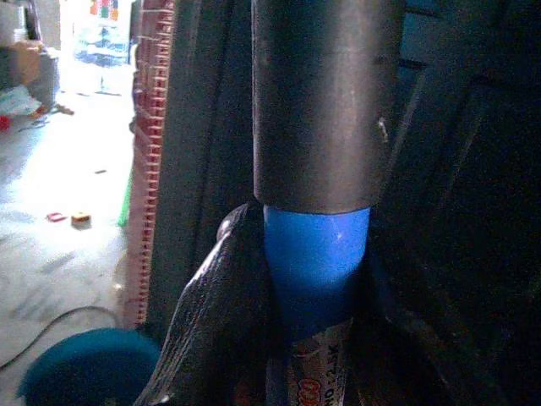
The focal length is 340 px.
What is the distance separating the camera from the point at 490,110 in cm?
51.2

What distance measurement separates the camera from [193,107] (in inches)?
24.68

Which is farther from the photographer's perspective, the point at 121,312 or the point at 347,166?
the point at 121,312

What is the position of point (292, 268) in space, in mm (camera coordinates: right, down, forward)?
(4, 13, 64)

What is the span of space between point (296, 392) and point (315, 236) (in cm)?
3.8

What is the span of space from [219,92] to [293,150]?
0.599 meters

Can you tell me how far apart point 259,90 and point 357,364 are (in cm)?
5.8

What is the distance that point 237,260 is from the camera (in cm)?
6.4

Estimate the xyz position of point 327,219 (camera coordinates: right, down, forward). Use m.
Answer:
(0.010, 0.004, 0.062)

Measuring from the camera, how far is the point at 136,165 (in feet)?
2.375

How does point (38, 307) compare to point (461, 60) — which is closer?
point (461, 60)

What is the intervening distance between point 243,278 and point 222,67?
60.0 cm

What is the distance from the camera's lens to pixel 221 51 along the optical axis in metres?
0.592

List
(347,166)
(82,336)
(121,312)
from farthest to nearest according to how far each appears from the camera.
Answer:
(121,312)
(82,336)
(347,166)

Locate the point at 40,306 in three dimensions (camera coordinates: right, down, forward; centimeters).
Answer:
(-75.8, 35.0, 111.8)

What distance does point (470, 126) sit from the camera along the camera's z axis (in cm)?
52.6

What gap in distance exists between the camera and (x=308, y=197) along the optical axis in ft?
0.190

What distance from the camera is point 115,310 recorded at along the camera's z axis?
1152mm

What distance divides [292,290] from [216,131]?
61.1 centimetres

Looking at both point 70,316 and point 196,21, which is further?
point 70,316

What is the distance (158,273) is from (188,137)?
331 mm

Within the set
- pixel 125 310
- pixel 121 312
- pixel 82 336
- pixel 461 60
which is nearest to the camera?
pixel 461 60

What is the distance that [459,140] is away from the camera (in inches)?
21.15
